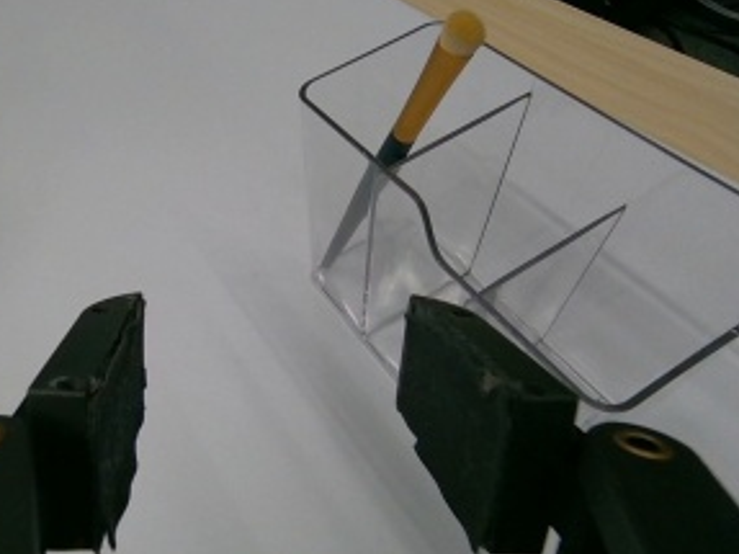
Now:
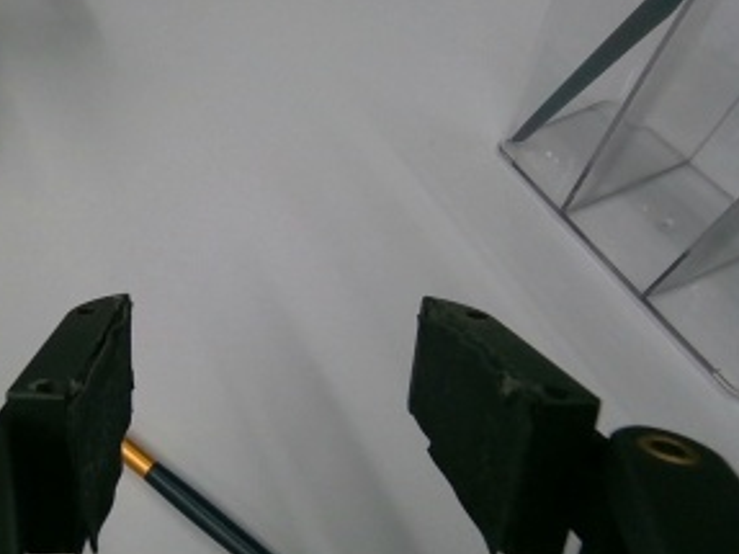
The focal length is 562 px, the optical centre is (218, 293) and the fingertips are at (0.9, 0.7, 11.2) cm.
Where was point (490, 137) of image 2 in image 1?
[304, 266]
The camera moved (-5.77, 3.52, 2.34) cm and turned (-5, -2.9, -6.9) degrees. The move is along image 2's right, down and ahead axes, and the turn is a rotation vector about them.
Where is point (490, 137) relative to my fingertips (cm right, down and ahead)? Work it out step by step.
Same point in image 1: (304, 266)
Lens distortion: small
Corrected for the turn = (304, 266) rotated by (5, 2.9, 6.9) degrees = (340, 229)
Shift in x = 340 − 490 = -150 px
Pixels from centre = 340 − 218 = 122 px
Depth = (focal length × move right − pixels from centre × move ahead) / shift = (562 × (-5.77) − 122 × 2.34) / (-150) = (-3242.74 − 285.48) / (-150) = -3528.22 / (-150) = 23.5 cm
Right of the camera = (x − centre x) × depth / focal length = (490 − 218) × 23.5 / 562 = 11.4 cm
Down from the camera = (y − centre y) × depth / focal length = (137 − 293) × 23.5 / 562 = -6.5 cm
Offset = (right, down, depth) − fingertips = (11.4, -6.5, 23.5) − (0.9, 0.7, 11.2) = (10.5, -7.2, 12.3) cm
Is that point where the fingertips would close? no
